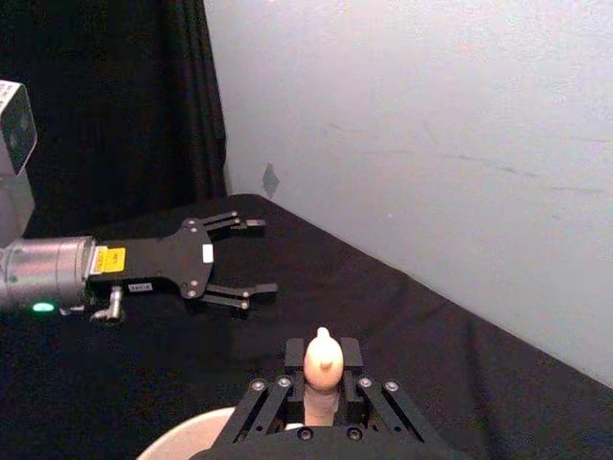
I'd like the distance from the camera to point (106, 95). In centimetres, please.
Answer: Approximately 78.7 cm.
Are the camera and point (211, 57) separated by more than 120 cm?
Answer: No
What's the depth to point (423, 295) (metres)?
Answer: It's roughly 0.475 m from the lens.
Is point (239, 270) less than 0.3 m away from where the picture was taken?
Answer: No
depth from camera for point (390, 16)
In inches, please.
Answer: Around 17.2 in.
